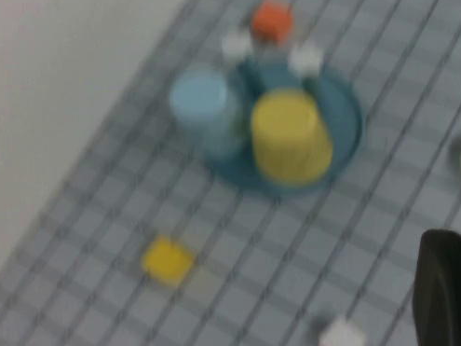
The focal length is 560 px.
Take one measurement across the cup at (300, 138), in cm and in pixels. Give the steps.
True span ≈ 10.3 cm
Endpoints: (251, 138), (331, 138)
Apparent span = 331 - 251 = 80 px
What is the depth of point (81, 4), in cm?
71.2
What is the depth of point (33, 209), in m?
0.753
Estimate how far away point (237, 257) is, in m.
0.692
